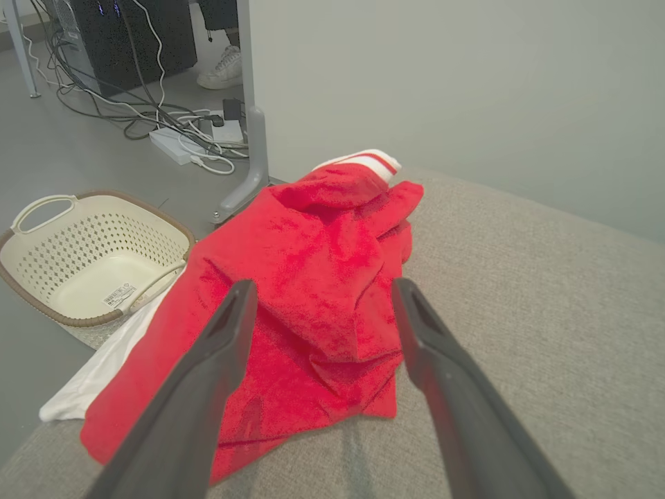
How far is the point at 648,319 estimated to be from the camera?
0.228 meters

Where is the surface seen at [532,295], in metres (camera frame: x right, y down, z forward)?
(0.142, 0.033, 0.238)

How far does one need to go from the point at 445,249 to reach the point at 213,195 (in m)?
0.816

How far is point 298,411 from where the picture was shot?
158 millimetres

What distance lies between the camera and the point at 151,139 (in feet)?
3.746

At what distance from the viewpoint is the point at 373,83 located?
2.030ft

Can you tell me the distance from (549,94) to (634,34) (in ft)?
0.374

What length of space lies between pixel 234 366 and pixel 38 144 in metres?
1.410

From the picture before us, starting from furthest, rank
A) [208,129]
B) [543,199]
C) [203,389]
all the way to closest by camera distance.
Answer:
[208,129], [543,199], [203,389]

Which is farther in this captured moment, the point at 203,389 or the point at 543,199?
the point at 543,199

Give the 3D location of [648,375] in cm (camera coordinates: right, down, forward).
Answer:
(19.1, 7.6, 19.4)

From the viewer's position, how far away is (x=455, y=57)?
0.538 m

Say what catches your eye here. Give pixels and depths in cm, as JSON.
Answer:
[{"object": "grey partition leg", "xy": [256, 167], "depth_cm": 84.3}, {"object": "garment", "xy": [311, 297], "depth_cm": 14.7}, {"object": "power strip", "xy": [179, 141], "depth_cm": 105.2}, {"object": "cream perforated basket", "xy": [89, 257], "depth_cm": 69.9}]

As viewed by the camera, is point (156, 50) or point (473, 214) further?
point (156, 50)

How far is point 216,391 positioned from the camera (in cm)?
6.9

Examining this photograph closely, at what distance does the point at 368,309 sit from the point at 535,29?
52.8cm

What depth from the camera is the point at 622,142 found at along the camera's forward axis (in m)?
0.503

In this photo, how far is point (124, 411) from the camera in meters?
0.142
